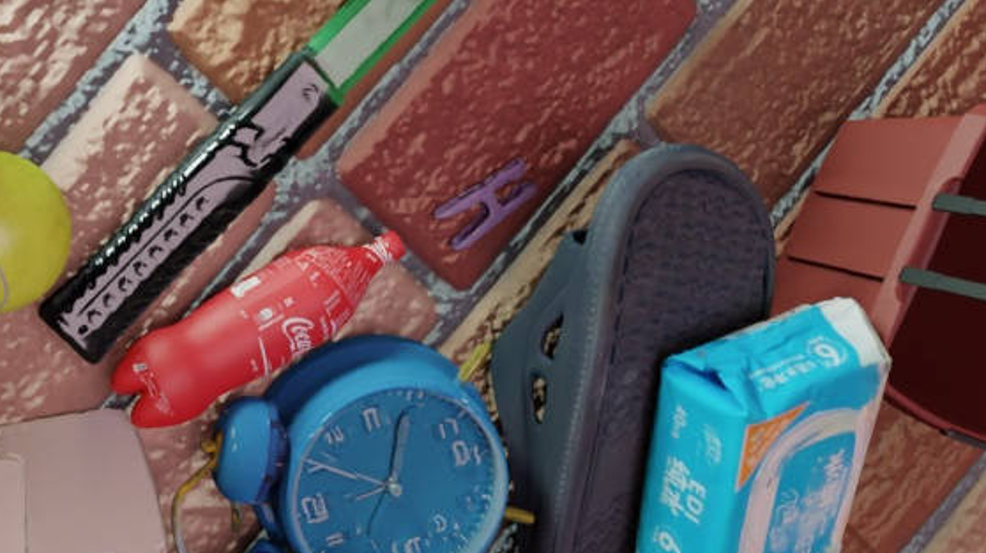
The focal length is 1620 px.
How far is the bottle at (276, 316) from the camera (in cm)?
70.4
